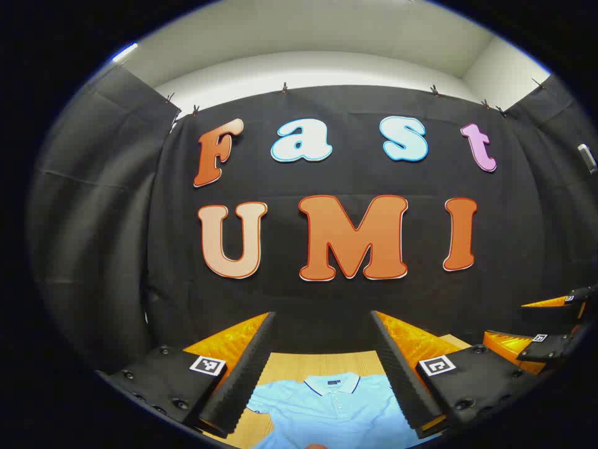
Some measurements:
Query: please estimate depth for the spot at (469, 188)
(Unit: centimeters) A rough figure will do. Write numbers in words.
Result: fifty-eight centimetres
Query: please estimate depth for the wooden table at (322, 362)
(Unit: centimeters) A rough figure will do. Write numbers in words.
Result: sixty centimetres
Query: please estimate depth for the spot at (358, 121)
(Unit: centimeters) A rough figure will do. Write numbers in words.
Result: seventy-four centimetres
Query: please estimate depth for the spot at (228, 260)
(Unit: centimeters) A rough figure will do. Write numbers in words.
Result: seventy-eight centimetres
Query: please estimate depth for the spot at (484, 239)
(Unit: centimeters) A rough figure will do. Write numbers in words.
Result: fifty-four centimetres
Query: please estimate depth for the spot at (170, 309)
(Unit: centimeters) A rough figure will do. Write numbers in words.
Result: seventy-four centimetres
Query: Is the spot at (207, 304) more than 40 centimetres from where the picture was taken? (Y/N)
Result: Y
